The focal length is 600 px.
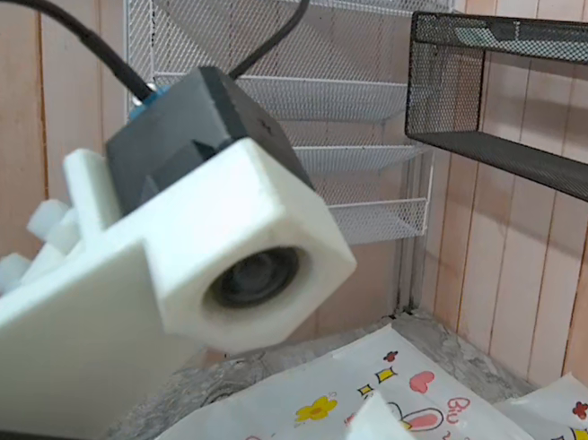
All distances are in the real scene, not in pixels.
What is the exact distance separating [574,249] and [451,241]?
214 mm

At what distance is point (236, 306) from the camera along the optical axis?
126 millimetres

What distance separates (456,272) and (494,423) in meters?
0.33

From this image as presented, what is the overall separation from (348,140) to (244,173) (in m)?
0.62

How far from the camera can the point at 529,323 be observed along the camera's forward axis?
2.296ft

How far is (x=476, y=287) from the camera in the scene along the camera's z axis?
2.575 ft

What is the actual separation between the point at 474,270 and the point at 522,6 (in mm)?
328

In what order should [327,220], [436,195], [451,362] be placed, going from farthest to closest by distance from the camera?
[436,195] > [451,362] > [327,220]

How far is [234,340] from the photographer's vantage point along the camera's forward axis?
0.13m

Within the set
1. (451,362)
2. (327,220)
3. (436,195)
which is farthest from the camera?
(436,195)

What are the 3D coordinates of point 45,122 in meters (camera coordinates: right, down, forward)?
(-0.239, -0.096, 0.693)

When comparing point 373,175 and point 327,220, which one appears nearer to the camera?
point 327,220

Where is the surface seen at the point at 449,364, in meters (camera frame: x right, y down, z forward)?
(0.193, 0.166, 0.728)

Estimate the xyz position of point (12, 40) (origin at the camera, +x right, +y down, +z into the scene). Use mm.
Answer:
(-260, -165, 663)

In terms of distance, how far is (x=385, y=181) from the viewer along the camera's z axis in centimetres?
75.5

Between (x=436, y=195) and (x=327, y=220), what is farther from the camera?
(x=436, y=195)

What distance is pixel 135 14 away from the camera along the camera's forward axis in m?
0.63

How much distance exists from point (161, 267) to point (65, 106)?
2.031 feet

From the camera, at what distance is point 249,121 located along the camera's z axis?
0.458 ft

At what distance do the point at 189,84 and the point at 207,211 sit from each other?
0.144ft

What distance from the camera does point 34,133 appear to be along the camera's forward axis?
2.271ft

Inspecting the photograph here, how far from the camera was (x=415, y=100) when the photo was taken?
671 millimetres

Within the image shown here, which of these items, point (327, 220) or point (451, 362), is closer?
point (327, 220)
